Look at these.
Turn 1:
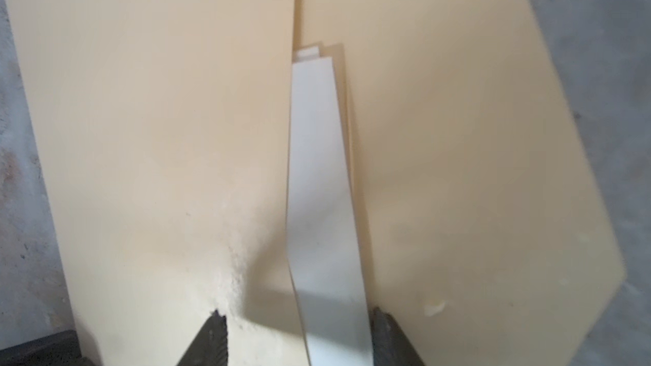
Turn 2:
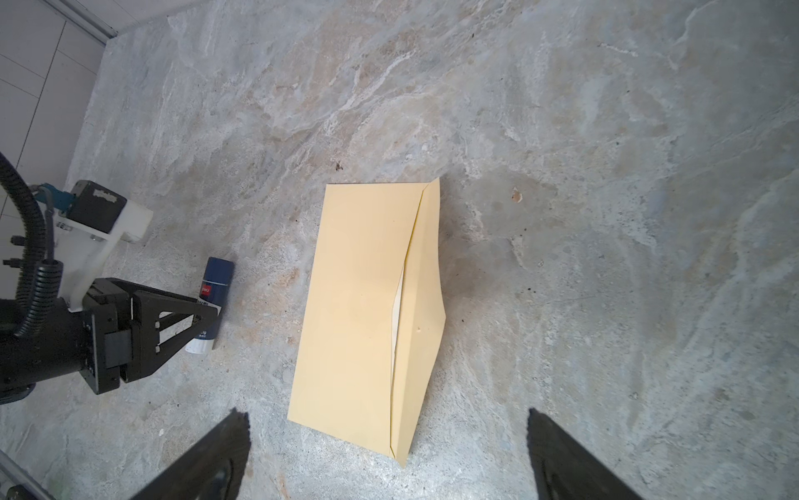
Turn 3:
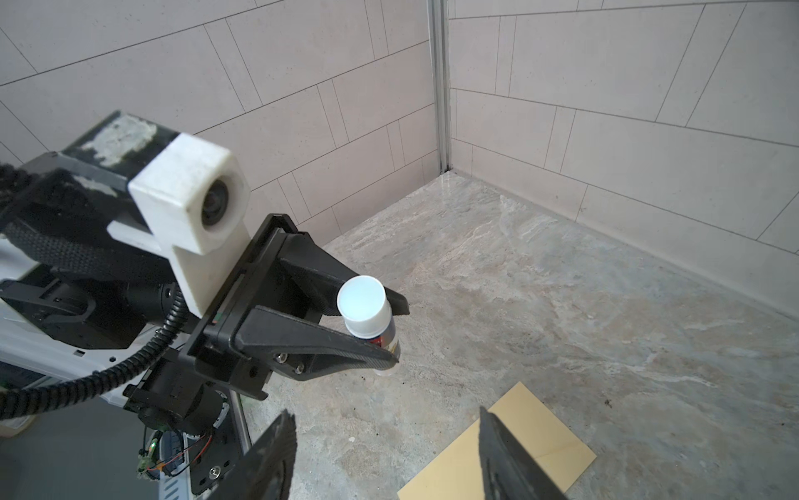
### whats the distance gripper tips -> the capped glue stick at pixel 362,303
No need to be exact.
around 52 millimeters

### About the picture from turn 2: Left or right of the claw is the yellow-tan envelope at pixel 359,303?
left

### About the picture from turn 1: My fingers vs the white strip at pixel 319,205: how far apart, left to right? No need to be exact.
right 7 millimeters

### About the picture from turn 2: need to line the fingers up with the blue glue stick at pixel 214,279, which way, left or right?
left

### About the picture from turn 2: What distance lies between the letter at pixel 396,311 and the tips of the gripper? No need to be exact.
around 152 millimeters

